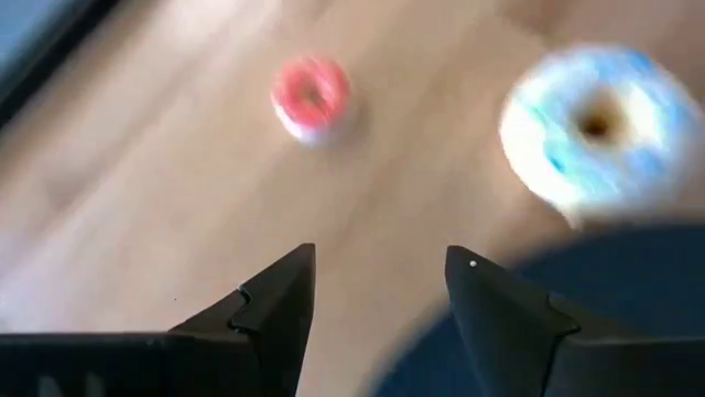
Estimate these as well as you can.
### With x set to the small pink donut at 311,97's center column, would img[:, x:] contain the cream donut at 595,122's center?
Yes

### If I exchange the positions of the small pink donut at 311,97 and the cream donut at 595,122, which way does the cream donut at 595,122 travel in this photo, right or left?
Left

